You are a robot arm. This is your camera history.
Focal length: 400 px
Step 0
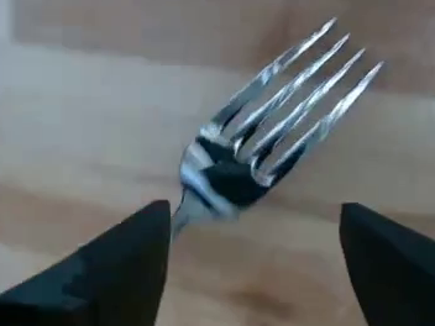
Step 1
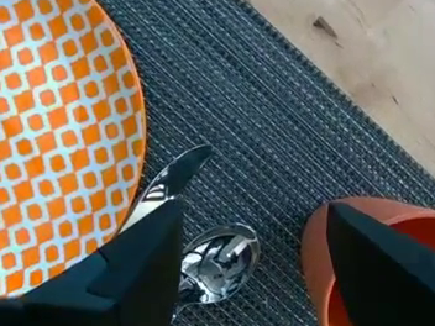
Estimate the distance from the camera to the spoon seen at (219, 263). 25.7 centimetres
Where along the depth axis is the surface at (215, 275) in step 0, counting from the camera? 14.9 centimetres
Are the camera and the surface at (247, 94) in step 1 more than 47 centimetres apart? no
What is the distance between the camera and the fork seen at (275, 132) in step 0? 12.6 centimetres
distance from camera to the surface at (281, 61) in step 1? 25.0 centimetres
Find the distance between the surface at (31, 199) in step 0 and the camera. 16.5 centimetres
